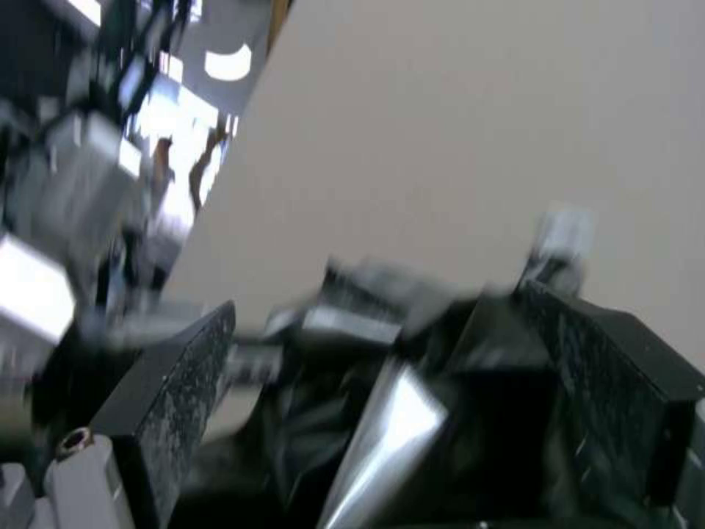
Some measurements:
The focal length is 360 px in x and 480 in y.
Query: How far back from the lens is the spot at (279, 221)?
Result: approx. 55.9 centimeters
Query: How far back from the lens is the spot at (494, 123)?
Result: approx. 44.5 centimeters
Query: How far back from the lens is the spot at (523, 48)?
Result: approx. 46.1 centimeters
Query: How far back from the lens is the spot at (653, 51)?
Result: approx. 37.9 centimeters
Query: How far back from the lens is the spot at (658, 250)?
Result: approx. 32.2 centimeters
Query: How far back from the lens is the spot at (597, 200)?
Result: approx. 35.7 centimeters
